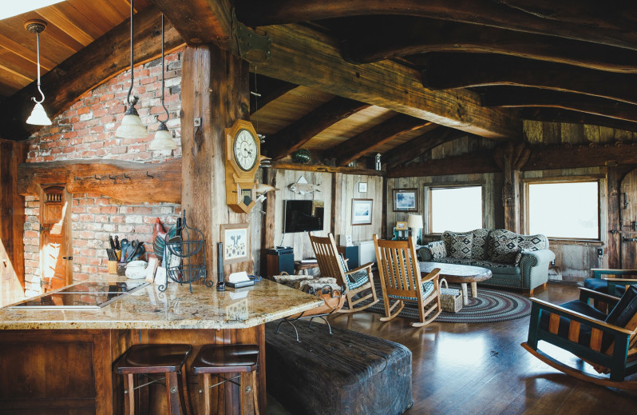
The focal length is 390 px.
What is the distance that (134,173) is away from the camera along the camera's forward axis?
3.07 m

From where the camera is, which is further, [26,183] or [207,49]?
[26,183]

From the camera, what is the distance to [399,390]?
2529 mm

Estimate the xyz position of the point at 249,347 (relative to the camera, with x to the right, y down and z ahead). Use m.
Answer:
(-0.38, 0.77, 2.16)

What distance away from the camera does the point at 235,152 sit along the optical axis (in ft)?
8.66

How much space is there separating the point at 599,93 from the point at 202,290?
382 cm

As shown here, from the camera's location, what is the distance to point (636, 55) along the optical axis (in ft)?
8.67

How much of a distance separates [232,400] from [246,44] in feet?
7.54

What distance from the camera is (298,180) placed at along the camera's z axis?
7.16 meters

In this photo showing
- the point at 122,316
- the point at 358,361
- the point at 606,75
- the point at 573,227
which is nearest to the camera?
the point at 122,316

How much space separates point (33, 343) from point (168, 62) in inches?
81.1

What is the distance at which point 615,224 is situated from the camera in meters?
6.14

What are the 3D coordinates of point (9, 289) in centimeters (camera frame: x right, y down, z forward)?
(-326, 86, 412)

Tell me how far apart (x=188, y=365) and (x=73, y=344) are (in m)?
0.61

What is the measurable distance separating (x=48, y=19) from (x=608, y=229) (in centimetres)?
765

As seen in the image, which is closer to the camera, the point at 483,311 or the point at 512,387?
the point at 512,387

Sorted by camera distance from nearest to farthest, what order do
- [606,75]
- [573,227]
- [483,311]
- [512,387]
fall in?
[512,387] → [606,75] → [483,311] → [573,227]

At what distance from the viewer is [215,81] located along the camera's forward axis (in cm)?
266

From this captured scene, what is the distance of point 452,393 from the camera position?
2.84 meters

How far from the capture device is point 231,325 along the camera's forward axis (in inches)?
71.8

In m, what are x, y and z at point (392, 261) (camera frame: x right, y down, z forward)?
(0.84, 0.61, 4.45)

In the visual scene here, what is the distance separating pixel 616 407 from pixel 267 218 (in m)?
5.05

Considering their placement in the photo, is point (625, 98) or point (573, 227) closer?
point (625, 98)
